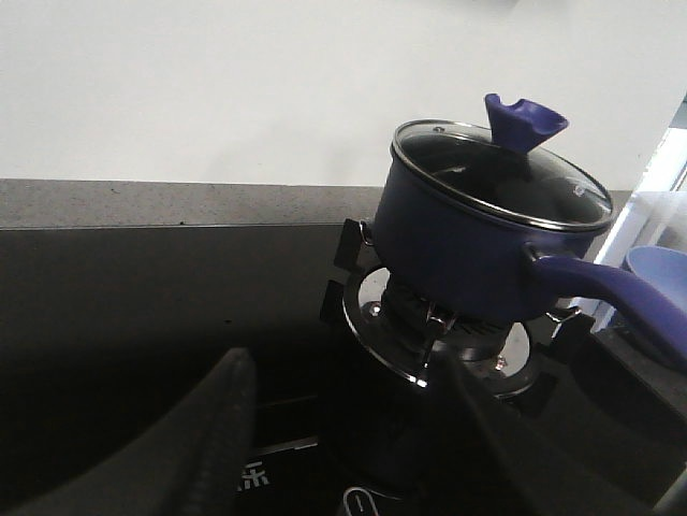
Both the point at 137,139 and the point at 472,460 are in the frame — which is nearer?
the point at 472,460

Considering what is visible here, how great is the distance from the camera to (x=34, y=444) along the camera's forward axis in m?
0.288

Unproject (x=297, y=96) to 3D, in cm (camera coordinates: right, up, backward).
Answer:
(-5.0, 15.1, -57.0)

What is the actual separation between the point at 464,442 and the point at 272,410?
27.8 centimetres

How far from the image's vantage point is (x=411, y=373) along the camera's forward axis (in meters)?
0.394

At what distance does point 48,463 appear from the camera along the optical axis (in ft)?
0.921

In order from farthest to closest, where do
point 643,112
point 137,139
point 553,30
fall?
point 643,112 → point 553,30 → point 137,139

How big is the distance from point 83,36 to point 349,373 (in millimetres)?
360

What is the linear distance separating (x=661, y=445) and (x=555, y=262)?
0.200m

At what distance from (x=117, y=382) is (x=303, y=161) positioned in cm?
35.0

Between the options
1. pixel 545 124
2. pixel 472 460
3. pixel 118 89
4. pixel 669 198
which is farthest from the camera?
pixel 669 198

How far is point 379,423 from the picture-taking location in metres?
0.356

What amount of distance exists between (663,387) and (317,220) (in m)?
0.358

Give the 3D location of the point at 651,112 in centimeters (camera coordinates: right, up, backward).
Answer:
(47.7, 19.3, -83.1)

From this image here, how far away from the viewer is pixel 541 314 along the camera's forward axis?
380 mm

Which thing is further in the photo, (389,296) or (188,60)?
(188,60)

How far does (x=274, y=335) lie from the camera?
0.404m

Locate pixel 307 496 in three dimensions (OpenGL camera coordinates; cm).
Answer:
(-2.1, -14.6, -30.0)

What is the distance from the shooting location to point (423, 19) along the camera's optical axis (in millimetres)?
583

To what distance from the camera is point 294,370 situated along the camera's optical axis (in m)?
0.379

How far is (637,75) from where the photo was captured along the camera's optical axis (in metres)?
0.773

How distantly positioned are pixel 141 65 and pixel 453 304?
0.353 metres
